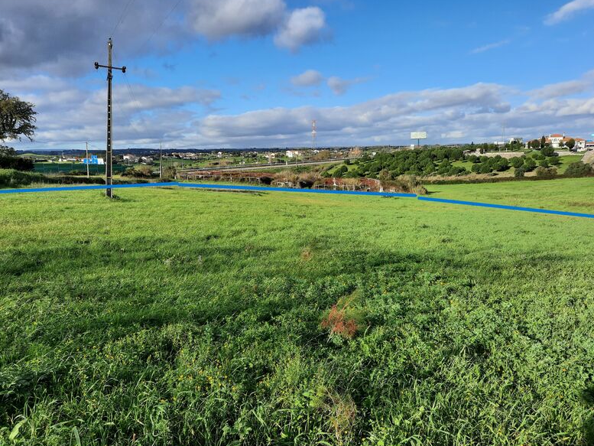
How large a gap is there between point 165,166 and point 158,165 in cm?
502

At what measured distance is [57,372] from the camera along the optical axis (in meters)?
3.15

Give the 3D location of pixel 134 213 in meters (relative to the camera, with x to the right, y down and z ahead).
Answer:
(-6.04, -0.34, 12.55)

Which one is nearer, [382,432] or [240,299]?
[382,432]

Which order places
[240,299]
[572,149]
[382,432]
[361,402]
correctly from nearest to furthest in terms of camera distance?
[382,432] → [361,402] → [240,299] → [572,149]

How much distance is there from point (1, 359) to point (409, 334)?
448 cm

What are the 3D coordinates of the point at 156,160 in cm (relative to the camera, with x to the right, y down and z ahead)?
(-2550, -1136, 6099)

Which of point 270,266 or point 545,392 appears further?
point 270,266

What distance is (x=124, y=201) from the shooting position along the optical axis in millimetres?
15826

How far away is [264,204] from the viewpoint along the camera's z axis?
63.2 feet

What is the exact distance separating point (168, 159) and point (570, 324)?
213ft

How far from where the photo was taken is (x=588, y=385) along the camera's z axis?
11.4 ft

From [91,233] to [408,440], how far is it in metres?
9.22

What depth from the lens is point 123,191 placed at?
2170 cm

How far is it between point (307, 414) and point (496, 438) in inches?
58.4

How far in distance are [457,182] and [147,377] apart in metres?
48.6

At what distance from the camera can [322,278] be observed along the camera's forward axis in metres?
6.60

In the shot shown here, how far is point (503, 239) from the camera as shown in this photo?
1177 centimetres

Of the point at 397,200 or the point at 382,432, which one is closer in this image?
the point at 382,432

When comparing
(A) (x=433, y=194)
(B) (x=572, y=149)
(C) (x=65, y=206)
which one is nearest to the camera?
(C) (x=65, y=206)

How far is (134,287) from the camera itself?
218 inches

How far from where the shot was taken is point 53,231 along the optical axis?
8.98 meters

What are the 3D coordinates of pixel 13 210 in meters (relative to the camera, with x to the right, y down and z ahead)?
(-9.68, -0.42, 11.45)
